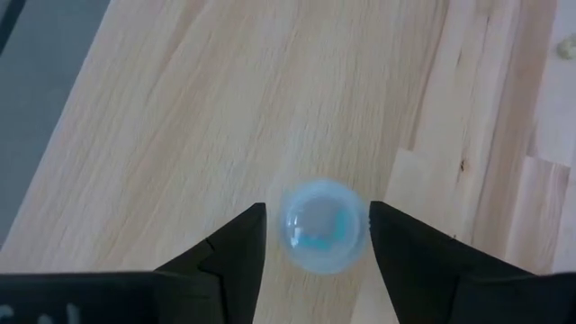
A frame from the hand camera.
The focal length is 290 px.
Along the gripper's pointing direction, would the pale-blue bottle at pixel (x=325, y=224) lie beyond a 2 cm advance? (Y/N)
Y

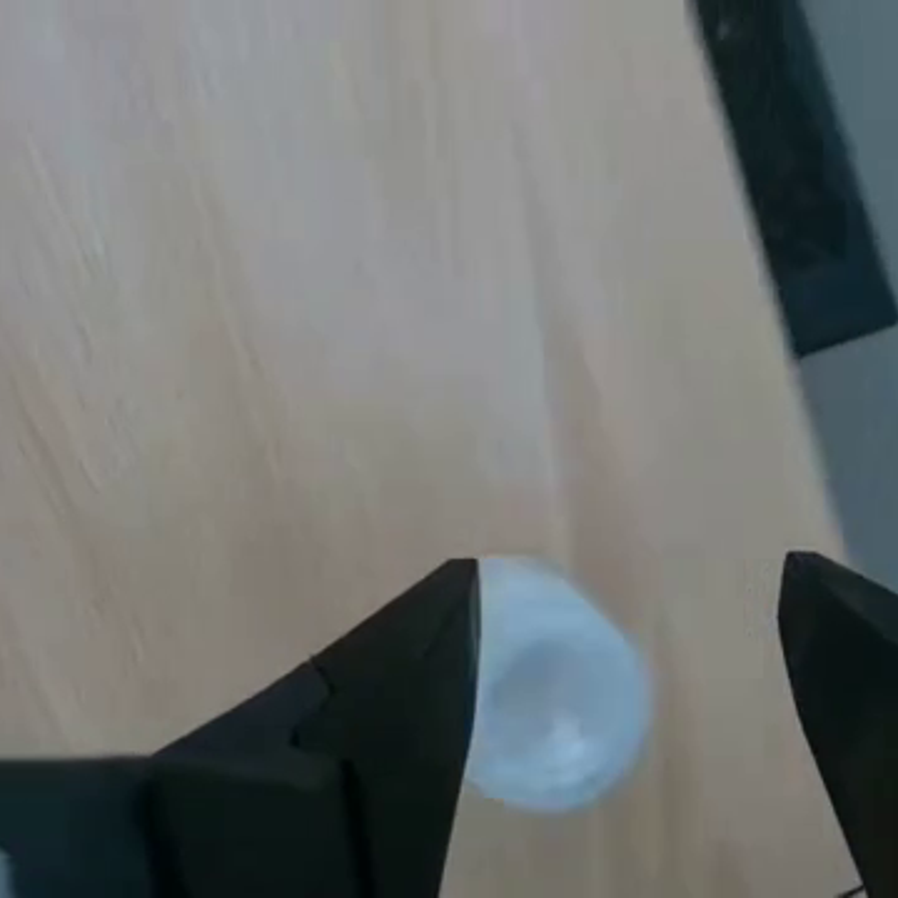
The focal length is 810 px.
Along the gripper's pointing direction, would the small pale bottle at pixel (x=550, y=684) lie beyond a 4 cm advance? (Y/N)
Y

